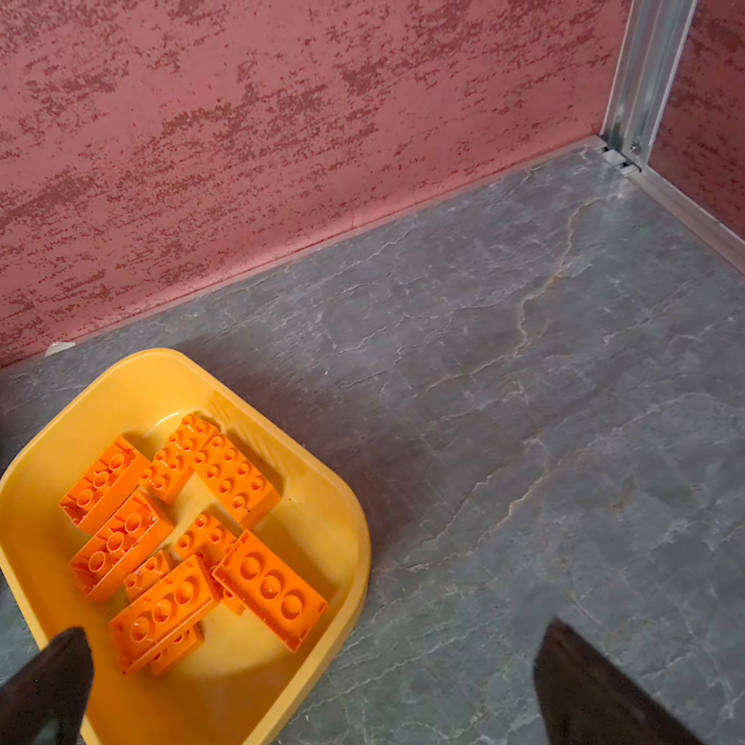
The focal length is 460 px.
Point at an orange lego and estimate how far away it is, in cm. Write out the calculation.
Pixel: (277, 596)
Edge pixels: (230, 552), (311, 628)
Apparent span = √((311 - 230)² + (628 - 552)²) = 111 px
Actual span ≈ 6.3 cm
Distance from the camera = focal length · actual span / apparent span = 460 · 6.3 / 111 = 26.1 cm
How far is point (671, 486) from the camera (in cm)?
25.8
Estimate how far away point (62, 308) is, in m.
0.482
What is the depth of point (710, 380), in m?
0.283
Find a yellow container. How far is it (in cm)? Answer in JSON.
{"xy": [174, 731], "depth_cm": 24.8}
